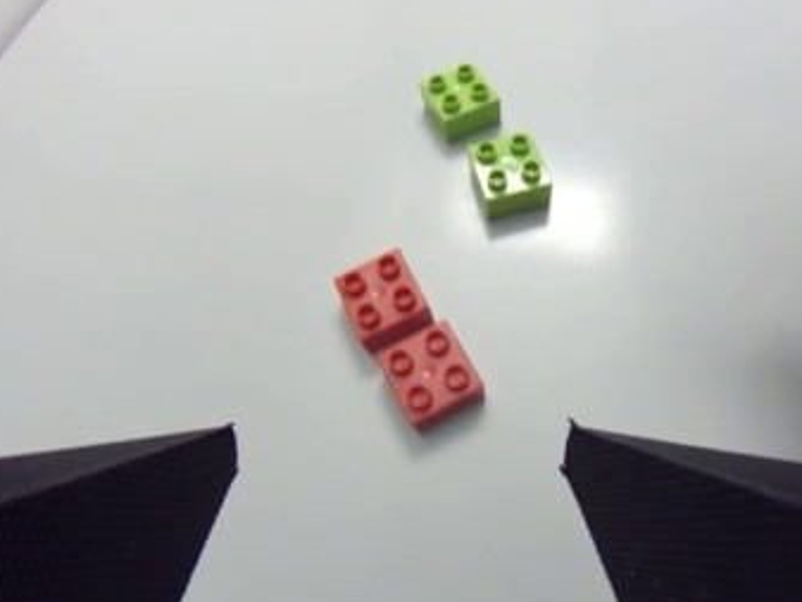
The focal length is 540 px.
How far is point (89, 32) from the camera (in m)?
0.405
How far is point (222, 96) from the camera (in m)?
0.317
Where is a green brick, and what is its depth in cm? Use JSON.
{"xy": [460, 98], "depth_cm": 25.1}
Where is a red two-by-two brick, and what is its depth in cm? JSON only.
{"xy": [386, 308], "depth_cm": 21.8}
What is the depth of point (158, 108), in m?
0.328
